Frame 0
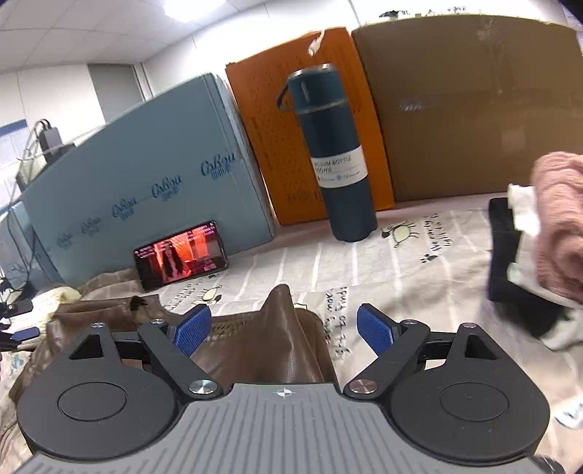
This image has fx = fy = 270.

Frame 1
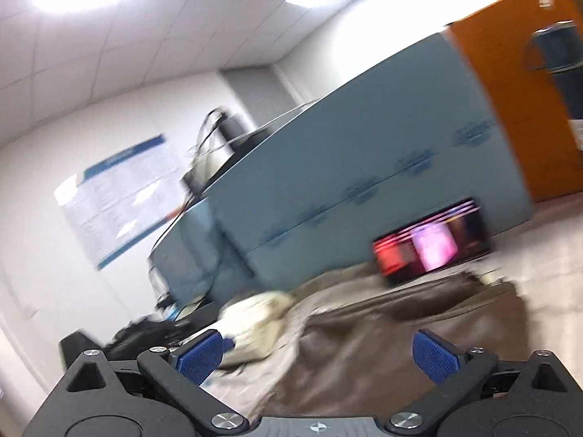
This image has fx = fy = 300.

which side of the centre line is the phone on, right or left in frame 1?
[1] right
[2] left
[1]
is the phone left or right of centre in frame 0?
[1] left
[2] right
[1]
